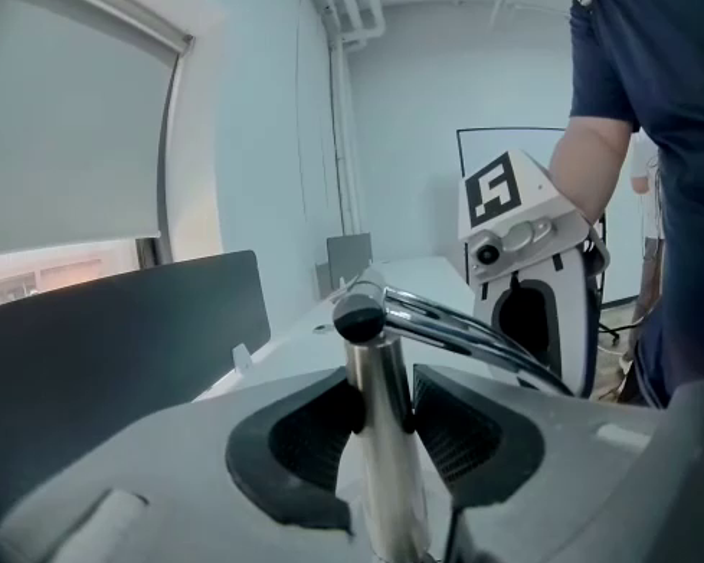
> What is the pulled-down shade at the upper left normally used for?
Blocking light from a window
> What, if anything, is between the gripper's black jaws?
A shiny silver metal post
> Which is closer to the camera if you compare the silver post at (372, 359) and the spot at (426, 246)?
the silver post at (372, 359)
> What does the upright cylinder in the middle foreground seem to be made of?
It seems to be made of shiny metal.
